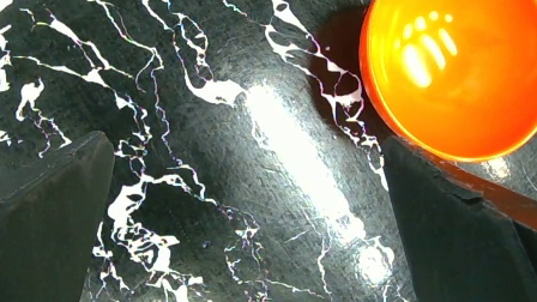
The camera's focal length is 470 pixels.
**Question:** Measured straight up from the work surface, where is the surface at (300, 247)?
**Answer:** About 0.000 m

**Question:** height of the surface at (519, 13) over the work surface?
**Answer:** About 0.048 m

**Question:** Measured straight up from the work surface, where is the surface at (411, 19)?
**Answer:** About 0.028 m

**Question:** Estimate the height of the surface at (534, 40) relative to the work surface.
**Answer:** About 0.049 m

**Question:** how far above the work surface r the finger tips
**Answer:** About 0.120 m

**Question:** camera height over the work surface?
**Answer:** About 0.267 m

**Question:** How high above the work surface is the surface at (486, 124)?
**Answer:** About 0.041 m

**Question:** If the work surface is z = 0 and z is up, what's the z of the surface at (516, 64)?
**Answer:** About 0.042 m

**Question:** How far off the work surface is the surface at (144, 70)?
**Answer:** About 0.000 m

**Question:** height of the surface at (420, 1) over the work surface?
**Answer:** About 0.035 m

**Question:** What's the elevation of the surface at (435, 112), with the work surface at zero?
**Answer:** About 0.030 m

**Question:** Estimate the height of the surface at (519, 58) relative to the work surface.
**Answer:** About 0.043 m

